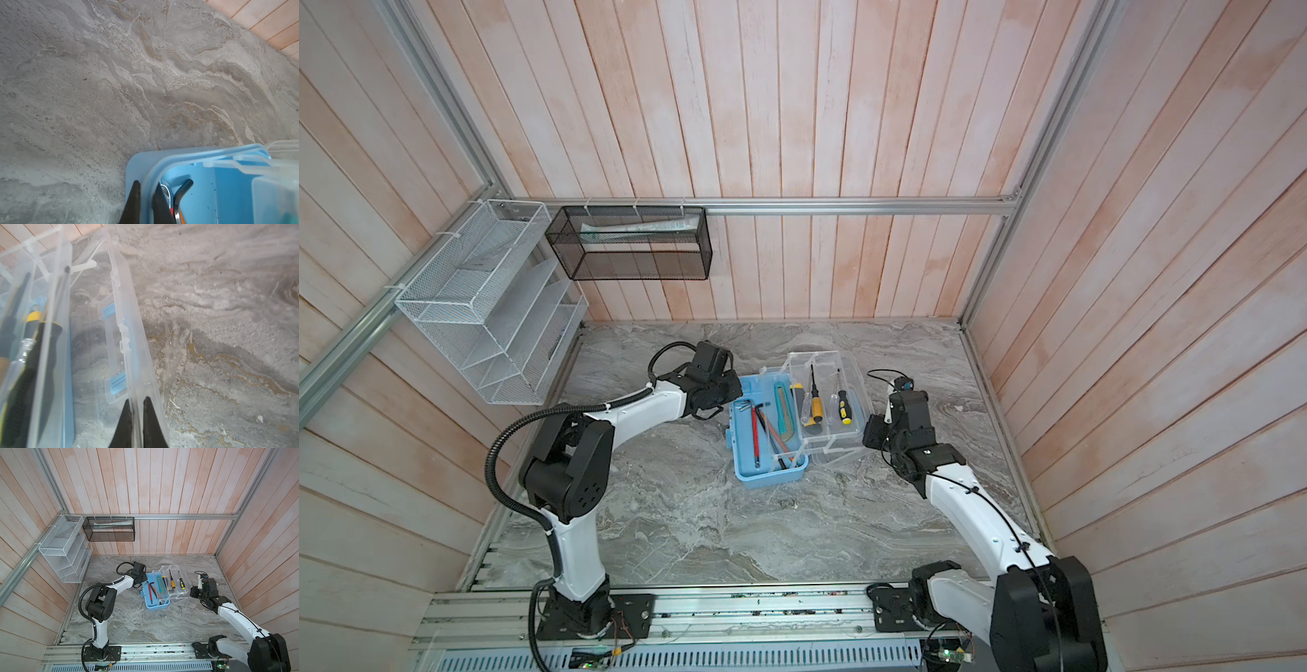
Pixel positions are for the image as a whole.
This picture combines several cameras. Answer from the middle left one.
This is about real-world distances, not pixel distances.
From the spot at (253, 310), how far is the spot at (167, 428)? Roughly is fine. Approx. 21 centimeters
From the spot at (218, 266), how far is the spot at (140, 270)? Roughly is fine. Approx. 15 centimeters
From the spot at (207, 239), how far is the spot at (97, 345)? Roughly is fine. Approx. 29 centimeters
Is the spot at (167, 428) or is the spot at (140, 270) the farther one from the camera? The spot at (140, 270)
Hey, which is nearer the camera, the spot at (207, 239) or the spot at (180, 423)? The spot at (180, 423)
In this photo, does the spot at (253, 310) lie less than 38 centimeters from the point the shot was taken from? Yes
